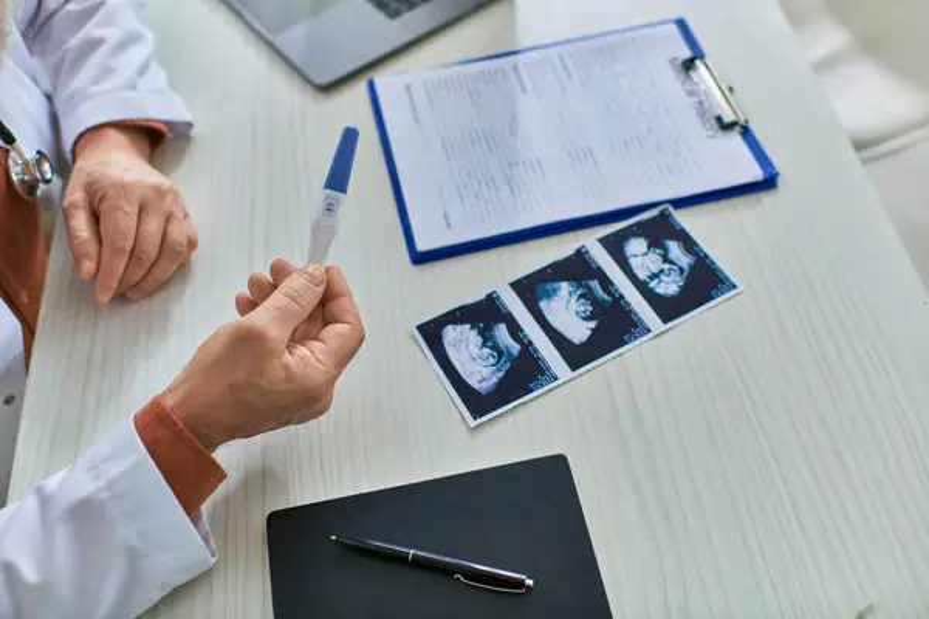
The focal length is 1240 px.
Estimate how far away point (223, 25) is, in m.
1.17
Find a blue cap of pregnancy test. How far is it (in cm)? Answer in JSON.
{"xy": [342, 161], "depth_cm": 86.0}
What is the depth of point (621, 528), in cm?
84.3
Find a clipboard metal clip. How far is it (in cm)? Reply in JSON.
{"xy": [719, 95], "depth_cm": 106.7}
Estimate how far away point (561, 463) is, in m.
0.87
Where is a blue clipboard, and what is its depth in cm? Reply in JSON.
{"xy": [569, 222], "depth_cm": 99.1}
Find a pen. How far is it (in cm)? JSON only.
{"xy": [446, 565], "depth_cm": 82.6}
